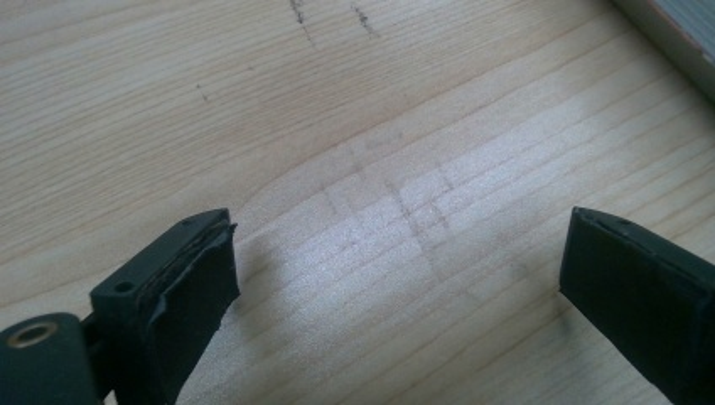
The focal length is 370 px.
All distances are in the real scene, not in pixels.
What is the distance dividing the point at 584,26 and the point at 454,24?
0.047 metres

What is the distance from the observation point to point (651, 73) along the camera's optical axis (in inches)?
4.90

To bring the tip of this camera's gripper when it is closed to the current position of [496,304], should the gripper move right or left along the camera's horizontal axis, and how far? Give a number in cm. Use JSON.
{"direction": "right", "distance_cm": 2.9}

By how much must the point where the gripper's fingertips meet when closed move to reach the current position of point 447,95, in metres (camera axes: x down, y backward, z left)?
(-0.044, -0.011, -0.021)

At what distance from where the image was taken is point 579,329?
0.326 ft

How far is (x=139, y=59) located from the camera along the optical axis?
5.26 inches

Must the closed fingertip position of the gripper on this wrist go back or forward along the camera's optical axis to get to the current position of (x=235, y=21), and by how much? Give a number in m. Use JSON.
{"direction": "forward", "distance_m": 0.024}

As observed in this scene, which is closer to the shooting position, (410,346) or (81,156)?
(410,346)

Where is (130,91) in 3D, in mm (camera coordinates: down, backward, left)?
(-39, -129, 81)

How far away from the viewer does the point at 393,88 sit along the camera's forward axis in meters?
0.126

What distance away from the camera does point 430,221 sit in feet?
0.363

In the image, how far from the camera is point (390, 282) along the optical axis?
0.105 m

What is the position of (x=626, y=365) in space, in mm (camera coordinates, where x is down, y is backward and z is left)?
(43, -96, -71)

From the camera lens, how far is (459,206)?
11.2 centimetres

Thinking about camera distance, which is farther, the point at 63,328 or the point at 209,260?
the point at 209,260

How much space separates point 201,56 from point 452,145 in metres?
0.096

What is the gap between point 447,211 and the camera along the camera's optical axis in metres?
0.111

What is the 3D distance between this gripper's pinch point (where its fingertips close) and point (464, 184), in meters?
0.027

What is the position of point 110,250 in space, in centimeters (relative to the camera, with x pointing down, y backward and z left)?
(1.5, -11.1, 7.6)

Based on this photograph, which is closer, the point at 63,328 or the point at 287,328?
the point at 63,328

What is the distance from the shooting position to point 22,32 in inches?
5.49

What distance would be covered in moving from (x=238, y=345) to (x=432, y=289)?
0.185 ft

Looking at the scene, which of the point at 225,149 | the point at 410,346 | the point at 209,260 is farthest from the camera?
the point at 225,149

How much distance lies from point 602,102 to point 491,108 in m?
0.037

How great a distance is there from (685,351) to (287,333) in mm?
86

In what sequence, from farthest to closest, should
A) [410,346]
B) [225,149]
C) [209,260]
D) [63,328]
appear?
[225,149] > [410,346] > [209,260] > [63,328]

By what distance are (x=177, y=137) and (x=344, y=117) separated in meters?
0.057
